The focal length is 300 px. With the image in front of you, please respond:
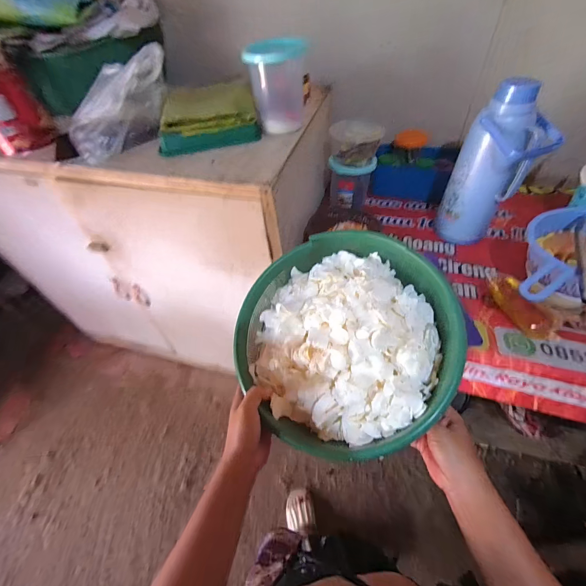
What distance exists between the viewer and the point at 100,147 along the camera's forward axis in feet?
2.25

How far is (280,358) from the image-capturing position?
43.8 centimetres

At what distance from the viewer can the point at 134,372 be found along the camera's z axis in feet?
5.03

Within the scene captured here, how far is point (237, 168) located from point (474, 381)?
2.276ft

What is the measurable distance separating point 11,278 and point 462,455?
7.158ft

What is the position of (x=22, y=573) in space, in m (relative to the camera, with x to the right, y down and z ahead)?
(-0.984, 1.021, 1.087)

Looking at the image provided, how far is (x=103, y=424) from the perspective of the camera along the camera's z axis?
4.547ft

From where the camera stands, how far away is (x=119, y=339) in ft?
5.28

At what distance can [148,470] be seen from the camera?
49.14 inches

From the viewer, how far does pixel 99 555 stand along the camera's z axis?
1.08m

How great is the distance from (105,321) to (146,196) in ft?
3.74

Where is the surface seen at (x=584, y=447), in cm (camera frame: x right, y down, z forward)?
(101.2, 53.5, 104.4)

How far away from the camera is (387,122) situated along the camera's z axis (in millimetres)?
1068

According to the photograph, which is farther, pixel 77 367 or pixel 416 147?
pixel 77 367

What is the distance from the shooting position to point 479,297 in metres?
0.70

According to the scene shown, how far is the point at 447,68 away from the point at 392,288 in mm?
860

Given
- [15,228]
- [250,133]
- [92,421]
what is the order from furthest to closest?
[92,421], [15,228], [250,133]

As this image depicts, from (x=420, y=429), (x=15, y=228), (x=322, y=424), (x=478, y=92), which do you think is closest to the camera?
(x=420, y=429)

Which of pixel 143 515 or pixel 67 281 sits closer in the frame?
pixel 143 515

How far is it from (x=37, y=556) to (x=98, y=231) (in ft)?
4.12

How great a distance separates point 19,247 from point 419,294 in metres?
1.61

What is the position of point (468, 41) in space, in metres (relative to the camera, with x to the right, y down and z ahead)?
(0.487, -0.695, 0.842)

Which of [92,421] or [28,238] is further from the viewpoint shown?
[92,421]
